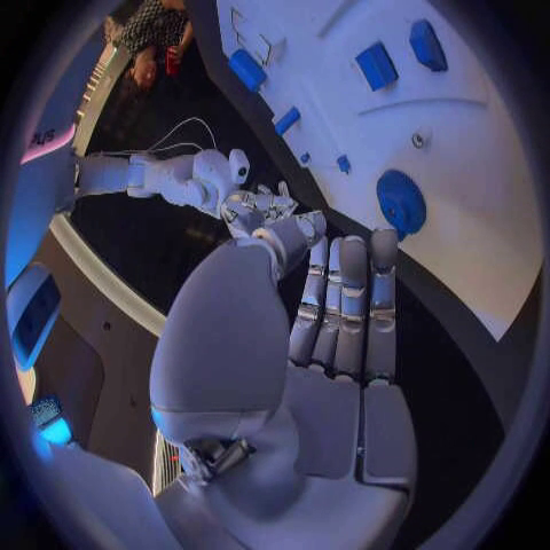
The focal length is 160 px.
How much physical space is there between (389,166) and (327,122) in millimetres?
84

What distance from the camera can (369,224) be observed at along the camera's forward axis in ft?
0.741

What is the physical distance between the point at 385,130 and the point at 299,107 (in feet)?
0.401

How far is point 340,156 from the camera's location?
169mm

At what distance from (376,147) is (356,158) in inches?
1.56

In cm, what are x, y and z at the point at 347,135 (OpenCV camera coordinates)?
(7.9, -12.3, 13.2)

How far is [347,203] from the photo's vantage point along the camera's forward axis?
0.255m

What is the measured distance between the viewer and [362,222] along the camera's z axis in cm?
24.8

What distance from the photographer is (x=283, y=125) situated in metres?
0.170

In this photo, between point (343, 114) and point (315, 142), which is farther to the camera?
point (315, 142)

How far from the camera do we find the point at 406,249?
0.540 feet

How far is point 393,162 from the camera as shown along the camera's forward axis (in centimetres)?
10.2

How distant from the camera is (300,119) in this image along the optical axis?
175 mm

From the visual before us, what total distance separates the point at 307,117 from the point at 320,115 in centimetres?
2.7

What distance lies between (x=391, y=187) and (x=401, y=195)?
1.2 centimetres

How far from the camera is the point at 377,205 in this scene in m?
0.172

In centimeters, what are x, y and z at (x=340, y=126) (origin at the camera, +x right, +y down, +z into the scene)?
(7.1, -13.0, 13.0)

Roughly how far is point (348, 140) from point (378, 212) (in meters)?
0.091

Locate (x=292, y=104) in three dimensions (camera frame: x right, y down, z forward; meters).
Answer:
(0.024, -0.191, 0.164)
